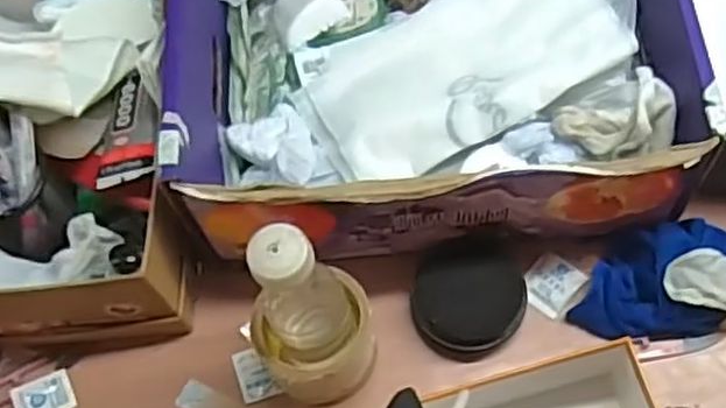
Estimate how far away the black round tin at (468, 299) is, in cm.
65.1
